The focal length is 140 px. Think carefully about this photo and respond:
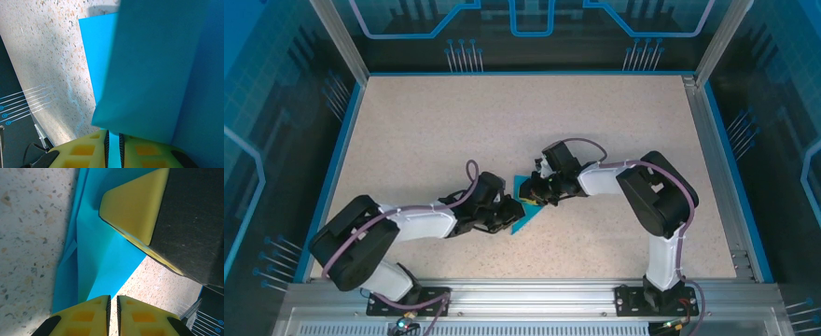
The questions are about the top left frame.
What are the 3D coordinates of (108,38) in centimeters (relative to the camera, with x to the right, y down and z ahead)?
(-0.2, -2.3, 6.7)

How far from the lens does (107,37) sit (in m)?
0.07

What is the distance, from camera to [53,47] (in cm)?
13.9

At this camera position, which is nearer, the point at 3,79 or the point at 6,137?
the point at 3,79

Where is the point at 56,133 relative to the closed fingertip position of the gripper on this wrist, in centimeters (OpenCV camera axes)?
(-12.2, 6.9, 20.0)

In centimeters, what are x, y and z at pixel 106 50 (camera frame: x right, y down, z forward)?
(-0.3, -1.8, 7.1)

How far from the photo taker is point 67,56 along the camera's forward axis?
0.12 metres

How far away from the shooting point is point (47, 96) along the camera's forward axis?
0.772 feet

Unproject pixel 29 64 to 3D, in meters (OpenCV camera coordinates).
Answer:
(-0.158, -0.040, 0.259)

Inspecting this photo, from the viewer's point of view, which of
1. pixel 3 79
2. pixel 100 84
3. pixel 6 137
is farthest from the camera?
pixel 6 137

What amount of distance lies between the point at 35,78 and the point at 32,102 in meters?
0.21

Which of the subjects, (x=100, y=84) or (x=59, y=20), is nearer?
(x=100, y=84)

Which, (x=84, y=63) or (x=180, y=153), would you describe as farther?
(x=84, y=63)

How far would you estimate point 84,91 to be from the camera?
119mm

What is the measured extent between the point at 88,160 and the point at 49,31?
0.12m

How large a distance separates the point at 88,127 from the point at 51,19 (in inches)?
4.21

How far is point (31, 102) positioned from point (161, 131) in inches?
19.13

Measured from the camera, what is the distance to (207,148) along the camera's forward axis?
53 mm

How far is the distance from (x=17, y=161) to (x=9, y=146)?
0.09 metres

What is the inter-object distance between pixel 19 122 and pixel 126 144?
675 mm

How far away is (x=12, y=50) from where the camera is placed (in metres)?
0.37

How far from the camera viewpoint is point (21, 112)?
23.04 inches

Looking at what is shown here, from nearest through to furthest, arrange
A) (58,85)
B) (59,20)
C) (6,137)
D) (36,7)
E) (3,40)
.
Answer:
(59,20)
(36,7)
(58,85)
(3,40)
(6,137)

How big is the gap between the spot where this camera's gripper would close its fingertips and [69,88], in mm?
75

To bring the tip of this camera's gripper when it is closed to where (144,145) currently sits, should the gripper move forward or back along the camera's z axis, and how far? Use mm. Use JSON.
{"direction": "back", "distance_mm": 25}

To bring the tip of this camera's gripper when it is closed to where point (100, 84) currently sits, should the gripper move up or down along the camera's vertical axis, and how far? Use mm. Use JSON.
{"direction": "up", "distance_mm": 35}

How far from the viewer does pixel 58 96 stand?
0.18m
